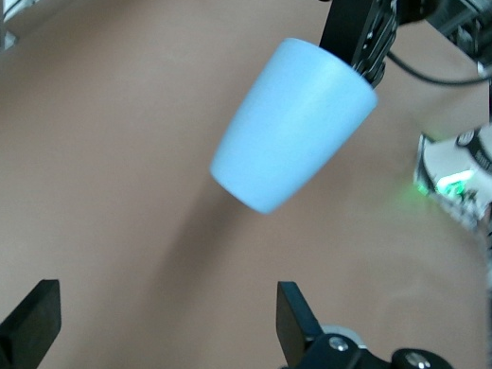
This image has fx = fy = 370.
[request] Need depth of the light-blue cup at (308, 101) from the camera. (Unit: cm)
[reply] around 23.9 cm
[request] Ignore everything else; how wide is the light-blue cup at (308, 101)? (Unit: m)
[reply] around 0.073 m
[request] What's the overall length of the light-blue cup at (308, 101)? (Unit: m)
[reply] around 0.117 m
